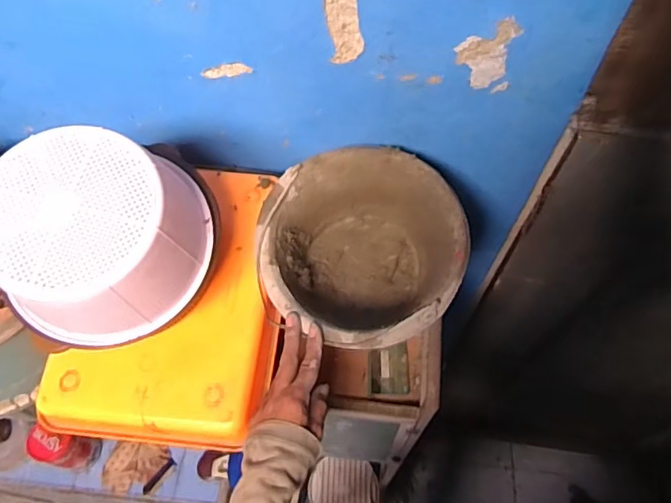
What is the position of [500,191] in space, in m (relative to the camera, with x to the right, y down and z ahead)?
(0.237, -0.088, 0.755)

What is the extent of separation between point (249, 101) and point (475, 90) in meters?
0.280

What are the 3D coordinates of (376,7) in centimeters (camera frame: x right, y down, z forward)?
(4.1, -24.6, 52.2)

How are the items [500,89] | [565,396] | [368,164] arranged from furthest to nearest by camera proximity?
[565,396]
[368,164]
[500,89]

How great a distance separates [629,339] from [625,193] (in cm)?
33.0

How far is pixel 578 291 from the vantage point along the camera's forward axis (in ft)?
3.413

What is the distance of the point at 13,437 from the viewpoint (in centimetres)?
134.9

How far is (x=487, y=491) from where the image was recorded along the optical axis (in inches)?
82.75

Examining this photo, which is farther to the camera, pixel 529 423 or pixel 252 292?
pixel 529 423

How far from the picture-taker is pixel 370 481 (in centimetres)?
140.2

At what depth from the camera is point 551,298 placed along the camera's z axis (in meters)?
1.094

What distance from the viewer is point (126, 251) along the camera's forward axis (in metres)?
0.457

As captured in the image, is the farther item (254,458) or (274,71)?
(274,71)

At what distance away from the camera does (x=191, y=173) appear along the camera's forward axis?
1.939 feet

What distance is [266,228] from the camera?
65.3 cm

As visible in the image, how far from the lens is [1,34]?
61.4 cm

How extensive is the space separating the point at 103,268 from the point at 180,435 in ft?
0.789

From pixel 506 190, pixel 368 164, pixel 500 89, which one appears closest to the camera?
pixel 500 89

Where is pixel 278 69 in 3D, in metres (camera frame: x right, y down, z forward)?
(-0.067, -0.217, 0.620)

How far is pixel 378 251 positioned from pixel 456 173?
157 millimetres

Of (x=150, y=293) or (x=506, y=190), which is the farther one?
(x=506, y=190)

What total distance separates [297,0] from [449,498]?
80.47 inches

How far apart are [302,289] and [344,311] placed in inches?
2.47
